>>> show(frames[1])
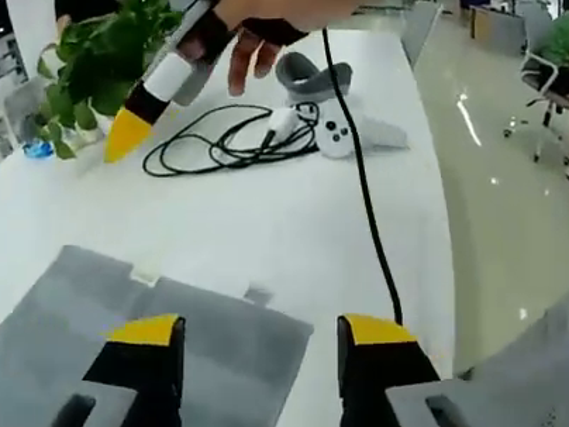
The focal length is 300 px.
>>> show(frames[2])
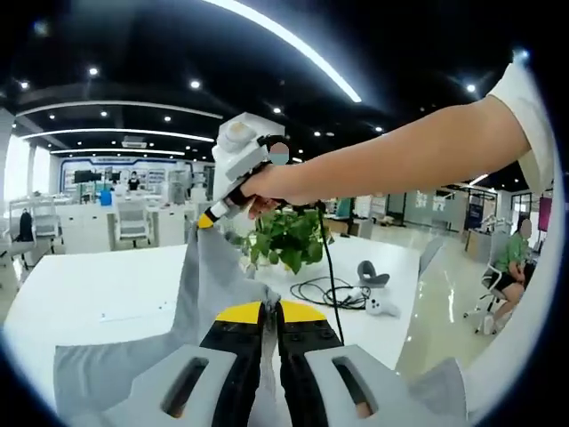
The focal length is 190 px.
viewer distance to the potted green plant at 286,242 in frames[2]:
74 cm
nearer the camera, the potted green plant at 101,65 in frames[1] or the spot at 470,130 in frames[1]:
The potted green plant at 101,65 in frames[1]
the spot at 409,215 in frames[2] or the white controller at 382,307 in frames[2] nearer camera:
The white controller at 382,307 in frames[2]
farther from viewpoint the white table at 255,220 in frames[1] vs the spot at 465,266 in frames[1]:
The spot at 465,266 in frames[1]
